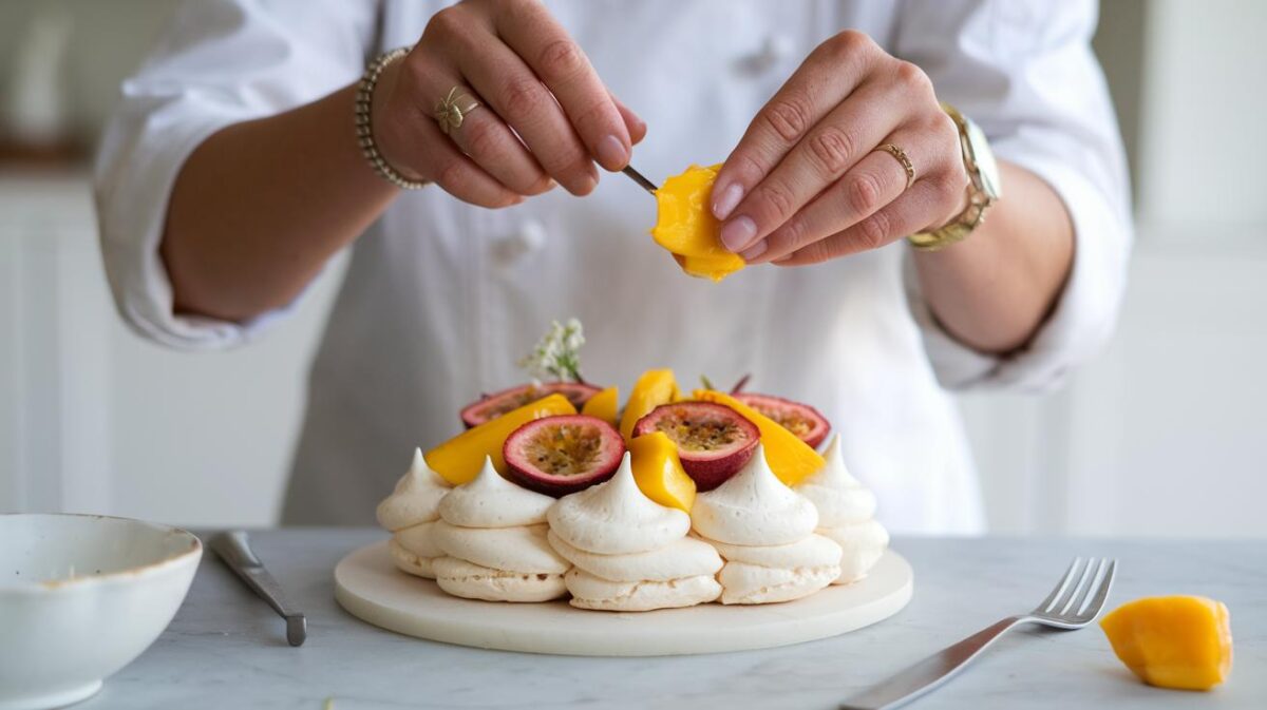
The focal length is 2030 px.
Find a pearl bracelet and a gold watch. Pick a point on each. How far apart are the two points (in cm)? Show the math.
Pearl bracelet: pixel (366, 126), depth ≈ 99.4 cm
Gold watch: pixel (976, 186), depth ≈ 99.4 cm
Offset in the image plane ≈ 30.1 cm
Depth offset = 99.4 − 99.4 = 0.0 cm
Straight-line distance = √(offset in the image plane² + depth offset²) = √(30.1² + 0.0²) = 30.1 cm
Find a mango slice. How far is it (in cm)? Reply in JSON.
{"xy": [489, 441], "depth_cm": 94.4}
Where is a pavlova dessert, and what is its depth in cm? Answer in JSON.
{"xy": [632, 495], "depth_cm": 87.8}
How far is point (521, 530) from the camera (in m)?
0.896
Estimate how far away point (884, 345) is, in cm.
127.6
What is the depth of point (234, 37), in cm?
119.2
